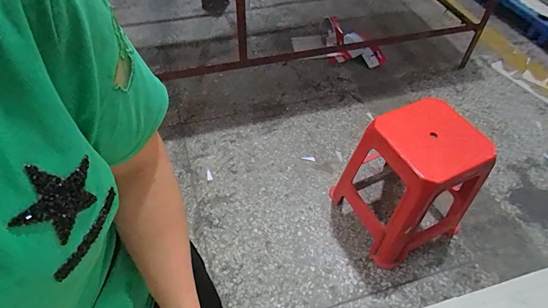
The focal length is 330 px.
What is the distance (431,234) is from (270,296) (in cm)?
62.4

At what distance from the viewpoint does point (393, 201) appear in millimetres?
1402

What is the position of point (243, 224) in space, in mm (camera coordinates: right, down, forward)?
(-125, 291, 1365)

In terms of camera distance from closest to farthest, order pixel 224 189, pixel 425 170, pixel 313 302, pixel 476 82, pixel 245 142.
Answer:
pixel 425 170 → pixel 313 302 → pixel 224 189 → pixel 245 142 → pixel 476 82

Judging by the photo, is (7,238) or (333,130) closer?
(7,238)

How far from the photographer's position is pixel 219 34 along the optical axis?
2.41 m

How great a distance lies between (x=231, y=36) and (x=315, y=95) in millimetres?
861

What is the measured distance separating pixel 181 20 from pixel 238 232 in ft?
6.16

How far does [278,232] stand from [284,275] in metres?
0.17

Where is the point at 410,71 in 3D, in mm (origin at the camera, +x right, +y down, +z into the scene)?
(807, -489, 1957)

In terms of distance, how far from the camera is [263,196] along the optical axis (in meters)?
1.45

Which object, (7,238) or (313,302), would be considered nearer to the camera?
(7,238)

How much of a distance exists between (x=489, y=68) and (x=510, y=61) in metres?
0.26

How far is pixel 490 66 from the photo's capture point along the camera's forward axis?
188.6cm

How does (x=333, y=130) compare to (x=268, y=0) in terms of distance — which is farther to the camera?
(x=268, y=0)

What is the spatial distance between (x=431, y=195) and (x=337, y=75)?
120.8 cm

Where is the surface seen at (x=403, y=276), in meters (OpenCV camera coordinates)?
(0.477, 0.450, 1.219)

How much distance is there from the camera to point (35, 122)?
6.65 inches

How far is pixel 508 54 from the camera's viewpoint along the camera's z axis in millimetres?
2021

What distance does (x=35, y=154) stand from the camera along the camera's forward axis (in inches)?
6.81

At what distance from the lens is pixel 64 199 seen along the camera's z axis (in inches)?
7.39

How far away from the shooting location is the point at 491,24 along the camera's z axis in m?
1.98

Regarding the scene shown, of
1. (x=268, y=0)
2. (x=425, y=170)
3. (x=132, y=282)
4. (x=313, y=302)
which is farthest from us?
(x=268, y=0)
